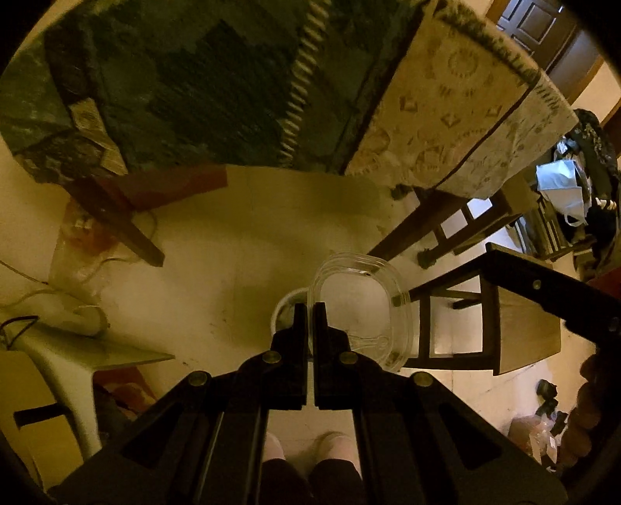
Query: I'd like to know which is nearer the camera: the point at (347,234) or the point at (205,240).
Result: The point at (205,240).
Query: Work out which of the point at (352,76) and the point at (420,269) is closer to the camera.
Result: The point at (352,76).
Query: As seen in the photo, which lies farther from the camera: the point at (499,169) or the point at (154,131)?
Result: The point at (499,169).
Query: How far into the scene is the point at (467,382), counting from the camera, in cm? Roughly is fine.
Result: 72 cm.
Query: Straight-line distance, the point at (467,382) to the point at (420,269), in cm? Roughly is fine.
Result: 54 cm.
